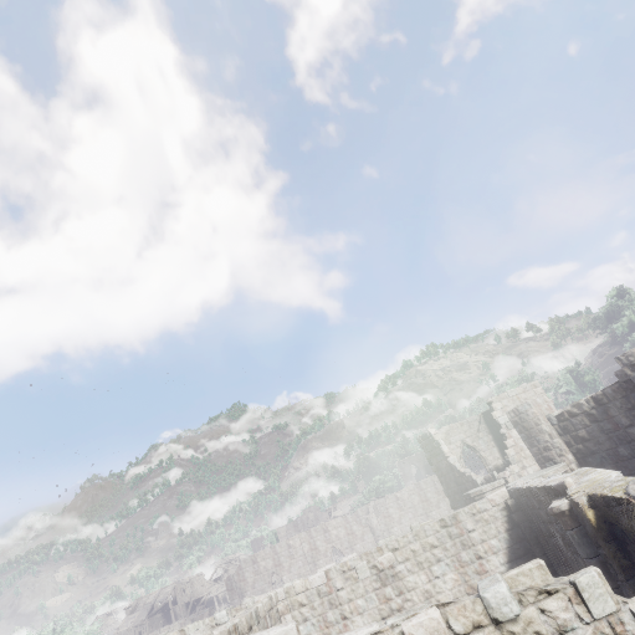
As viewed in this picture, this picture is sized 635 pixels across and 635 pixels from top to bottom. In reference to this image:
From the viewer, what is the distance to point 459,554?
1342cm

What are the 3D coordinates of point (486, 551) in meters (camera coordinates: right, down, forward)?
(5.75, 8.05, 13.39)

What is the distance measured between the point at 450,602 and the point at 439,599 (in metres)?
9.72

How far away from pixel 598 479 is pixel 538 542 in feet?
16.7

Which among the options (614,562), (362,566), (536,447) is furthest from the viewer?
(536,447)

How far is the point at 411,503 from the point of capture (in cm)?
4784

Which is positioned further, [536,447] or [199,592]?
[199,592]

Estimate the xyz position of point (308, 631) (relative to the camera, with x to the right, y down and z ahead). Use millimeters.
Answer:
(-310, 10702, 12951)

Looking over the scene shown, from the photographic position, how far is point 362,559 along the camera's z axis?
13.7m

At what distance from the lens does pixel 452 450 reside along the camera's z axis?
2717cm

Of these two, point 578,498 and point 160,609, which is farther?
point 160,609

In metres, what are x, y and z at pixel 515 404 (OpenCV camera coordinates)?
(11.67, 5.30, 23.73)

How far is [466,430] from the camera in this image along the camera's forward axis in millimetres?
28329

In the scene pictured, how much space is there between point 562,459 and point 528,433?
1.47m

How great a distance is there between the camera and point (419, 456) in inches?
3070

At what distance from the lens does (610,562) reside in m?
8.85

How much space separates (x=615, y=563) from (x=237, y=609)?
11.7m

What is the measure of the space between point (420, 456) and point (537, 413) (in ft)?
220

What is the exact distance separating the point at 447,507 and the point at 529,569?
47.3 meters

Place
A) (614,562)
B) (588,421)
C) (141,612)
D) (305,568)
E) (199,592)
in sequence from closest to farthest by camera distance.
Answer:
(614,562) → (588,421) → (305,568) → (141,612) → (199,592)

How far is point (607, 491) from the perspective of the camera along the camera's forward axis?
8.78 meters

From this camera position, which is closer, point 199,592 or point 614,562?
point 614,562

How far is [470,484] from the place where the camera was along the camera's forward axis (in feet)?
76.8
